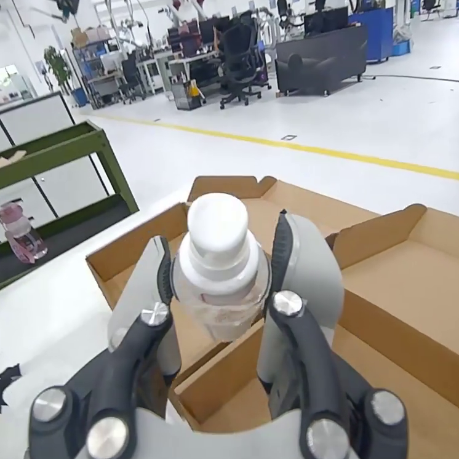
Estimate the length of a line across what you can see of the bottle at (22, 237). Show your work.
Physical size ≈ 21.7 cm
Edge pixels: (2, 205), (36, 259)
Apparent size = sqrt((36 - 2)^2 + (259 - 205)^2) = 64 px
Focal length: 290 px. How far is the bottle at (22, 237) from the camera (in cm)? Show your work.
Distance from the camera = focal length * physical size / apparent size = 290 * 21.7 / 64 = 98.3 cm
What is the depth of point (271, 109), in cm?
336.6
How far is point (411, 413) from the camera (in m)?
0.272
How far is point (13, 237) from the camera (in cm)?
100.9
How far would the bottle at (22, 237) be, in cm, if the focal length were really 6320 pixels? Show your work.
Distance from the camera = focal length * physical size / apparent size = 6320 * 21.7 / 64 = 2142.9 cm
